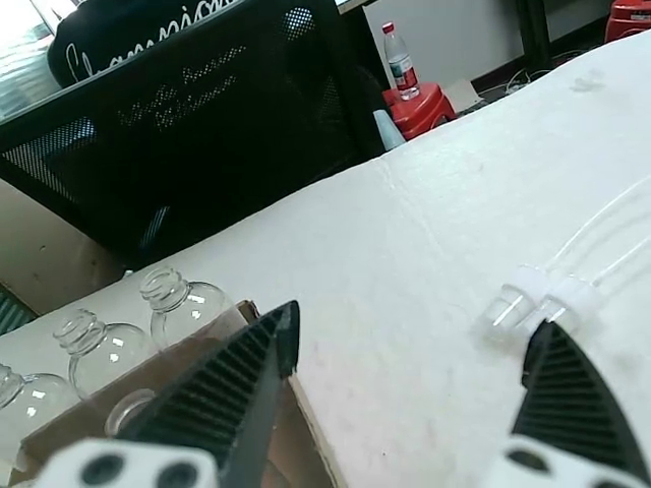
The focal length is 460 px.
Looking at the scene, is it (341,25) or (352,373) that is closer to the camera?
(352,373)

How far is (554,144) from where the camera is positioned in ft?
1.262

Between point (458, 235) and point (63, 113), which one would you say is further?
point (63, 113)

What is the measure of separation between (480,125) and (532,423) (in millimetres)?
421

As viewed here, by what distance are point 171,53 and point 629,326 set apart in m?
0.491

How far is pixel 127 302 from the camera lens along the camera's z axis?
48.1 centimetres

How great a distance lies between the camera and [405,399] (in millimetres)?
262

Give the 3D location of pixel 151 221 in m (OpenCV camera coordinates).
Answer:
(-0.272, -0.035, 0.683)

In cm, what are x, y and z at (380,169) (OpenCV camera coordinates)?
(4.8, -7.8, 47.3)

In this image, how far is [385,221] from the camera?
40.1cm

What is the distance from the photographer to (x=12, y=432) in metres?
0.218

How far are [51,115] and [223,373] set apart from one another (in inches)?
21.42

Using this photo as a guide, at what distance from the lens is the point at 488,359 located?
0.259 m

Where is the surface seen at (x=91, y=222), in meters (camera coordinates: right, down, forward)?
(-0.347, -0.032, 0.656)

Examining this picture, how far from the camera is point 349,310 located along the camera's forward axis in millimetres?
334

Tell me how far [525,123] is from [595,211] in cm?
14.9

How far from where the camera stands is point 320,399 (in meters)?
0.286

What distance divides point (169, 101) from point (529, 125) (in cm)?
40.1

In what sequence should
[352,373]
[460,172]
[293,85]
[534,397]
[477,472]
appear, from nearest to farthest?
1. [534,397]
2. [477,472]
3. [352,373]
4. [460,172]
5. [293,85]

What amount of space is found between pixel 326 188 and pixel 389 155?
0.076 metres

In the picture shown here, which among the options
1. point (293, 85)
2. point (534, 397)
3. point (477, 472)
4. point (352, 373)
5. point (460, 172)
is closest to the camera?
point (534, 397)

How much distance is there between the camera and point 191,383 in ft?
0.317

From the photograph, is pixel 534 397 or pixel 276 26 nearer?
pixel 534 397
